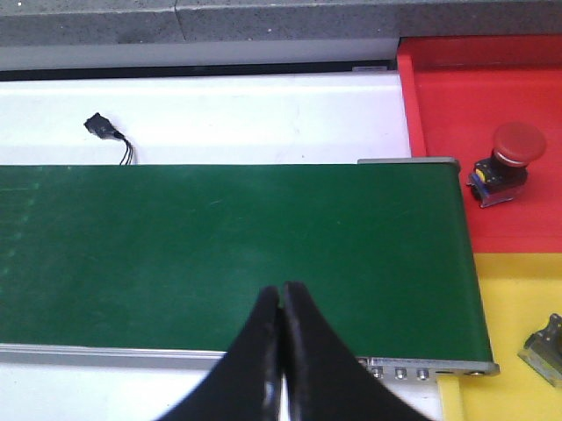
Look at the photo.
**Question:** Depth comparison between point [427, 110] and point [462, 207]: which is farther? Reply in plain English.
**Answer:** My answer is point [427, 110].

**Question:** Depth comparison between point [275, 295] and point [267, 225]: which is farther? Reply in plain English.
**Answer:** My answer is point [267, 225].

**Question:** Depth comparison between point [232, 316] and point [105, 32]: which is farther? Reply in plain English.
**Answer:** My answer is point [105, 32].

